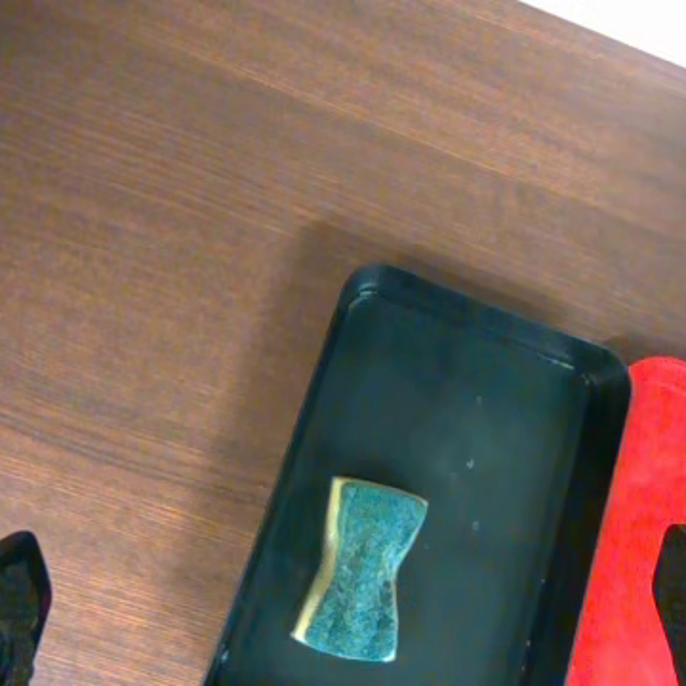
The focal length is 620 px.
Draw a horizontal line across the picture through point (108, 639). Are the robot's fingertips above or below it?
Above
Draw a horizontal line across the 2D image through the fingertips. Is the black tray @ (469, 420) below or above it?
Above
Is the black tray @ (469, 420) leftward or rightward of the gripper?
Right
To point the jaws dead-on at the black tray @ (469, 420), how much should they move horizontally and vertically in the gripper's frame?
7 cm right, 15 cm down
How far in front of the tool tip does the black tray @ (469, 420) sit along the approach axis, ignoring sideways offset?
26 cm
